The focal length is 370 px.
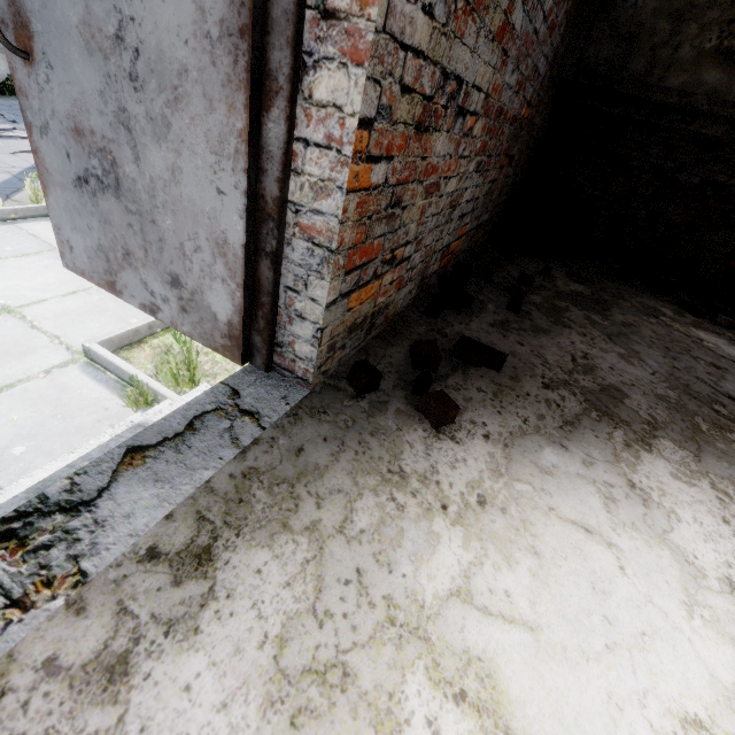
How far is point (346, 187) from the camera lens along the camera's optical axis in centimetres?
108

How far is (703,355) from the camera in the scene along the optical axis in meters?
2.94

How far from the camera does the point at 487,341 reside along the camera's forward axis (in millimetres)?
2279

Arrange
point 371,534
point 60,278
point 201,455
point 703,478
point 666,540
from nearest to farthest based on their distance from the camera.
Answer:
point 371,534 < point 201,455 < point 666,540 < point 703,478 < point 60,278

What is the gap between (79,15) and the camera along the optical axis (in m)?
1.16

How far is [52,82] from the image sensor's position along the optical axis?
134cm

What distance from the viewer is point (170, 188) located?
1.31m

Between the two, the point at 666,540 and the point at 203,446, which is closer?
the point at 203,446

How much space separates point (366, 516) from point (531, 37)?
2762 mm

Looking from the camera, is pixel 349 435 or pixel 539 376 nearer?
pixel 349 435

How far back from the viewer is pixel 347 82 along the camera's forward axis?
957 millimetres

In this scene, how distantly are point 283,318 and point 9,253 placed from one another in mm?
4572

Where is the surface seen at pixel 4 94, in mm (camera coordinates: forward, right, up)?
(10156, -10045, 7538)

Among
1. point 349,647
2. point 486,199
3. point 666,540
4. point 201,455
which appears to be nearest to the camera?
point 349,647

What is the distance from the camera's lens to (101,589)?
85 centimetres

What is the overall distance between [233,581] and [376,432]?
70 centimetres

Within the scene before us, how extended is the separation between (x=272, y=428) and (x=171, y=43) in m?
1.21

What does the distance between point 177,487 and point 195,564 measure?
0.80 feet

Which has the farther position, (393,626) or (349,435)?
(349,435)

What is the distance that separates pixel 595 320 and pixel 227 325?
2.88 meters

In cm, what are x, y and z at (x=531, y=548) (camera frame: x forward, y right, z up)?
(119, 53, -58)

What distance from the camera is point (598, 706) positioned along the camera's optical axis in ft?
2.90

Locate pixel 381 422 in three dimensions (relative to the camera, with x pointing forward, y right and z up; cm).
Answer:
(150, 6, -22)
